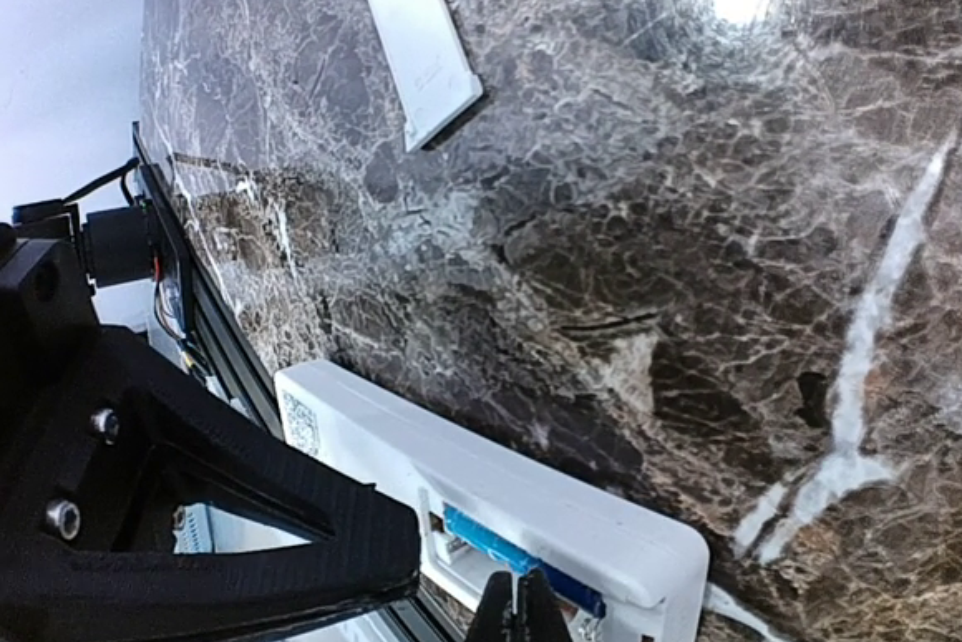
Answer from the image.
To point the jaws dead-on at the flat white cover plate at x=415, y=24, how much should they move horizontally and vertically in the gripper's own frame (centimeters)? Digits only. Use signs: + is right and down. (-2.3, -9.4)
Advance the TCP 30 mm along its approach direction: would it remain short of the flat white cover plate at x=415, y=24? Yes.
